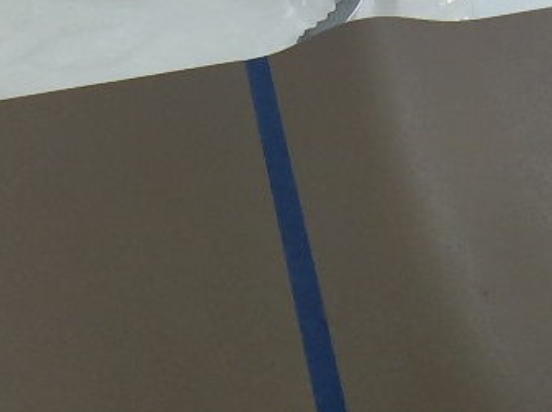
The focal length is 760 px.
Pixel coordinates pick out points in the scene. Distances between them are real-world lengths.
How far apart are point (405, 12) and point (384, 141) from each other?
8.56 inches

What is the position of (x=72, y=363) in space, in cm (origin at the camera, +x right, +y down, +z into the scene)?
(-7.2, 5.6, 27.2)

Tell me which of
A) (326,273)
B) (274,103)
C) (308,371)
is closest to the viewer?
(308,371)

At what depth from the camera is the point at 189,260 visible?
29.1 centimetres

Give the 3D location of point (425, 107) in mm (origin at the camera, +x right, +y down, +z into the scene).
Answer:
(62, -41, 321)

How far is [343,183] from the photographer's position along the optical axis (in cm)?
30.3

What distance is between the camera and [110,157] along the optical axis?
1.057 feet

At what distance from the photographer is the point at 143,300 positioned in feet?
0.930

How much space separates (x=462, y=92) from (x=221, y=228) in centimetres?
11.8

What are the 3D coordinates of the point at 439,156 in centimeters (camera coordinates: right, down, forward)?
(6.6, -2.0, 30.6)

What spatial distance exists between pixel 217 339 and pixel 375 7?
30.3 cm

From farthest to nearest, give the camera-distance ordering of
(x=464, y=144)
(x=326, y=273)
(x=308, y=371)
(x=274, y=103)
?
(x=274, y=103), (x=464, y=144), (x=326, y=273), (x=308, y=371)

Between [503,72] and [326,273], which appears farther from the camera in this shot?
[503,72]

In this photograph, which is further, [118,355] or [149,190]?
[149,190]

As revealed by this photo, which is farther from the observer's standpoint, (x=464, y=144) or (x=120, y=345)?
(x=464, y=144)

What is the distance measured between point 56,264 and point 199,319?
62 mm

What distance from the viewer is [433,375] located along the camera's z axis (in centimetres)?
25.5

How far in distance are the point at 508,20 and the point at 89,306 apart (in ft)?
0.720

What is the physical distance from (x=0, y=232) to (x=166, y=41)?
22.5cm

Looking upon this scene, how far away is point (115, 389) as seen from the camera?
265 mm

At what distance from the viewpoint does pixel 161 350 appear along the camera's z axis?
0.271m

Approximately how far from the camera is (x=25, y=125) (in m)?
0.336

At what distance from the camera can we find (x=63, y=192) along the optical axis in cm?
31.5
